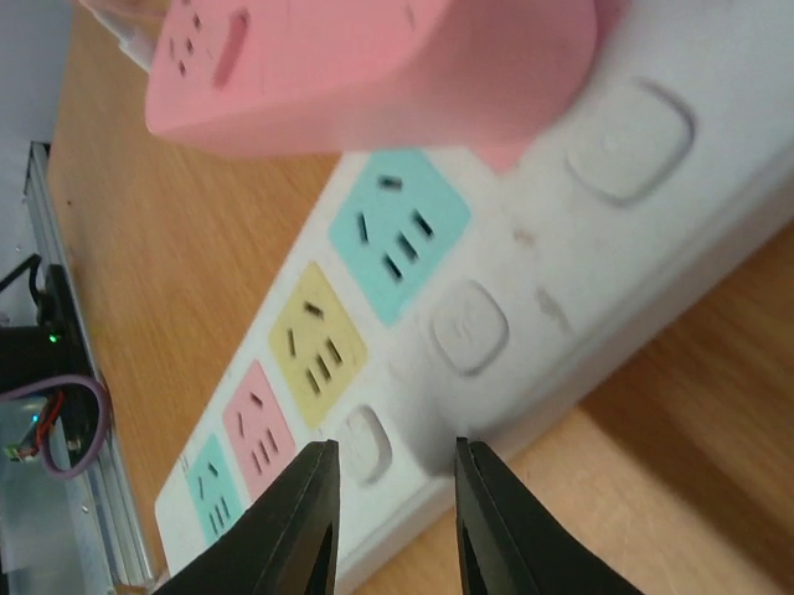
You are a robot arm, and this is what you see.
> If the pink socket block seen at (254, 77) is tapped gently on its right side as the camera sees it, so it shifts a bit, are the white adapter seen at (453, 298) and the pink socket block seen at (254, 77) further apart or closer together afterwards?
Further apart
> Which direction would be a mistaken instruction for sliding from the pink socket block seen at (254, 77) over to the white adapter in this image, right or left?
Left
